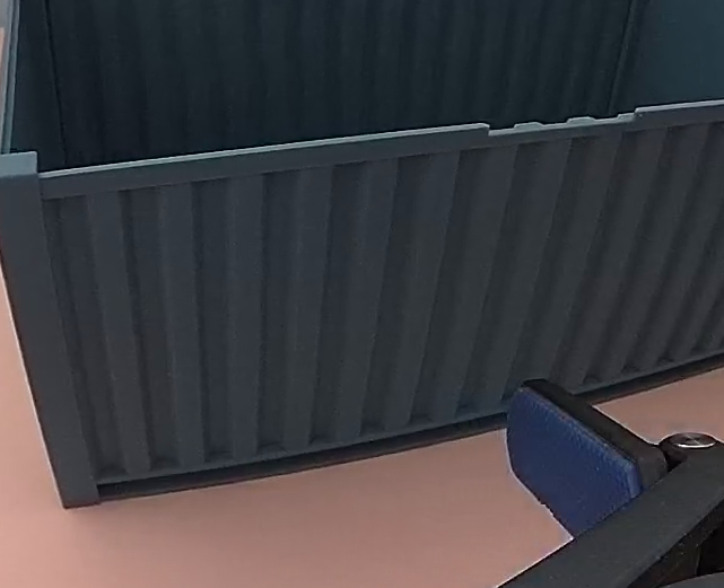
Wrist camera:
> Which is more close to camera, point (342, 72) or point (189, 523)?
Point (189, 523).
> Can you tell if point (133, 90) is more than 0.1 m away from the camera?
Yes.
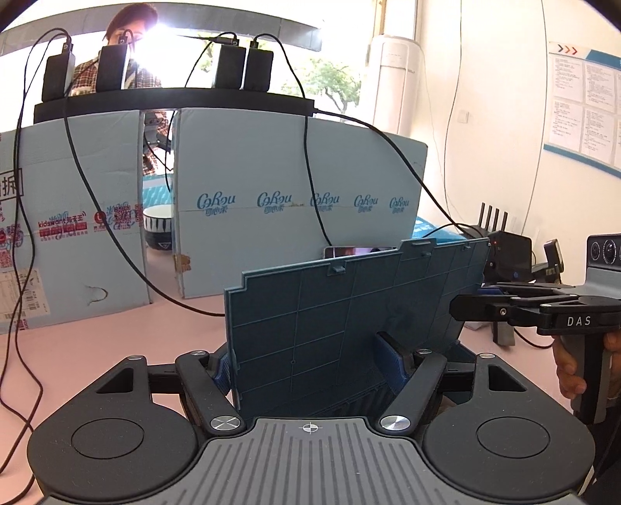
> Which is more close to camera, the pink desk seen at (117, 330) or point (303, 389)?
Point (303, 389).
> Can you tell if the dark blue gridded panel seen at (349, 311) is more than 0.3 m away from the camera?
No.
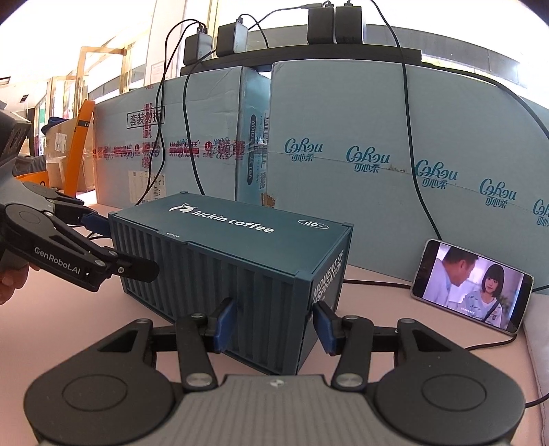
> Which is more close to camera, the phone seen at (472, 286) or point (321, 179)?
The phone seen at (472, 286).
> Can you tell if point (477, 233) is more than 0.13 m away from the camera?
Yes.
